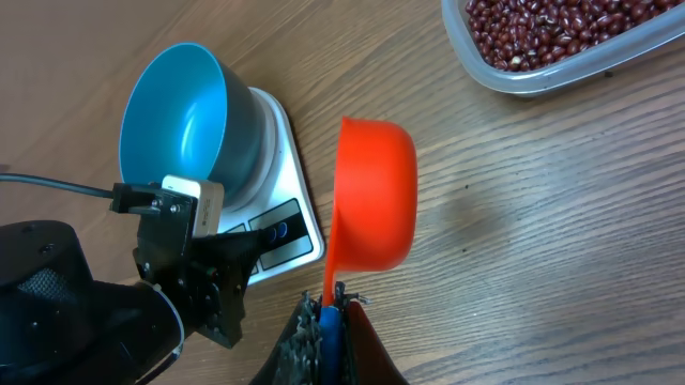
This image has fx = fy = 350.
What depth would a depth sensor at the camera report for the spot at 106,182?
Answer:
0.57 meters
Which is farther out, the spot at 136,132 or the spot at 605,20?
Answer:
The spot at 136,132
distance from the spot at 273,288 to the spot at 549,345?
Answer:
0.25 meters
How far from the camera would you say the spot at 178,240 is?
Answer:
0.24 meters
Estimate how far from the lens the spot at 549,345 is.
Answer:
0.24 meters
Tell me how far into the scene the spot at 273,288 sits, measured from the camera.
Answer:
0.37 meters
